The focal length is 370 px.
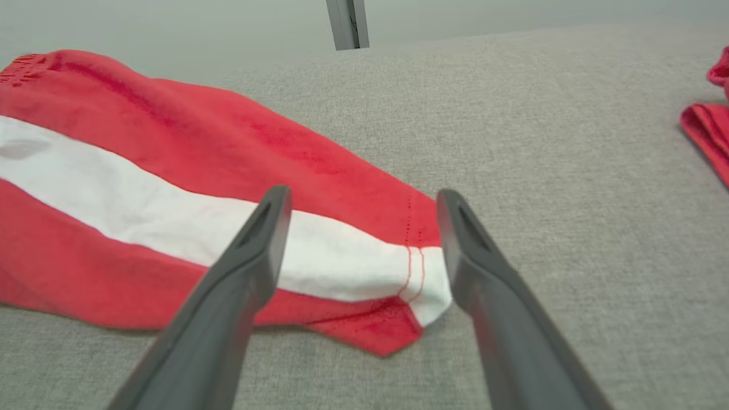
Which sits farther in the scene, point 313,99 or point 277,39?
point 277,39

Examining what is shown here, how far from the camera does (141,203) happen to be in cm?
17.7

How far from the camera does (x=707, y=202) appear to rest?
167 millimetres

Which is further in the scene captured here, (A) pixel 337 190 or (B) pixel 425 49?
(B) pixel 425 49

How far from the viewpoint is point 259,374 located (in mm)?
144

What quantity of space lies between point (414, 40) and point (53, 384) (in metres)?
0.648

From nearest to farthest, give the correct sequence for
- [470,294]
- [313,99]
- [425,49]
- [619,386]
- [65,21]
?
[470,294], [619,386], [313,99], [425,49], [65,21]

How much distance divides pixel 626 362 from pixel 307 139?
17.0 centimetres

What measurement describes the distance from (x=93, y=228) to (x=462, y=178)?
7.25 inches

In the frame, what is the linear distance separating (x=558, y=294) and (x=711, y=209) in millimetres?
92

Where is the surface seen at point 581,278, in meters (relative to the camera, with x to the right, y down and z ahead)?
(0.088, 0.030, 0.151)

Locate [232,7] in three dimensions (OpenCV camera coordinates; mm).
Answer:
(-232, -346, 625)

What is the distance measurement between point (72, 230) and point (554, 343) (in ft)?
0.673

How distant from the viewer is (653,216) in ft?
0.547

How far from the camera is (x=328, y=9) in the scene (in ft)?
2.038

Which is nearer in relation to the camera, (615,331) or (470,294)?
(470,294)

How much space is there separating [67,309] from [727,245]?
0.291m

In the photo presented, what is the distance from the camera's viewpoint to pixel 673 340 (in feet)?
0.428

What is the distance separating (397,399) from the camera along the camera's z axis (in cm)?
13.2

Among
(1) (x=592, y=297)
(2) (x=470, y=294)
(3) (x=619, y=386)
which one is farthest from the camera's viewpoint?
(1) (x=592, y=297)

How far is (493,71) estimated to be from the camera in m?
0.286

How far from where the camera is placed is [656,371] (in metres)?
0.125

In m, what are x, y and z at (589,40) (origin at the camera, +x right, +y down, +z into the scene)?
(0.200, -0.146, 0.315)
